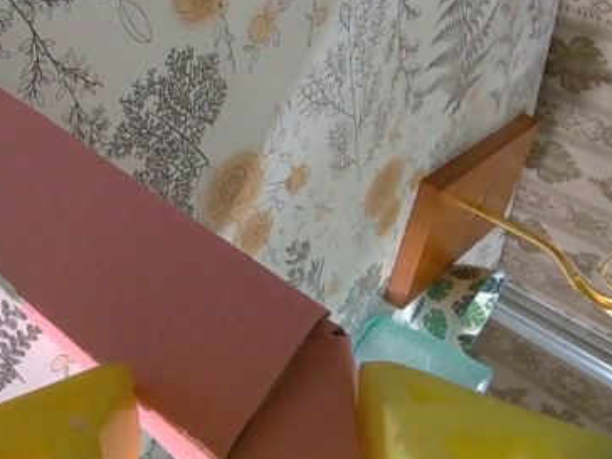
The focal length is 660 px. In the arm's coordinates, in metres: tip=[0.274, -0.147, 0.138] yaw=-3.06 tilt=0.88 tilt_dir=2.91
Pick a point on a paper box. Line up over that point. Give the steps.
Paper box: at (242, 365)
Going straight down, the gripper lands at: (248, 395)
Gap right in the picture ≈ 0.001 m
Gap up in the picture ≈ 0.003 m
Picture right, in the arm's axes = (cos(yaw), sin(yaw)) = (cos(-3.06), sin(-3.06)) = (-0.997, -0.082)
Picture up, in the arm's axes = (-sin(yaw), cos(yaw)) = (0.082, -0.997)
Move = gap right · picture right + gap up · picture up = 0.001 · (-0.997, -0.082) + 0.003 · (0.082, -0.997) = (-0.001, -0.003) m
Goal = tip + move = (0.274, -0.147) + (-0.001, -0.003) = (0.273, -0.150) m
Length of the move = √((-0.001)² + (-0.003)²) = 0.003 m
Lined up before moving (within 0.02 m)? 0.003 < 0.02, so yes
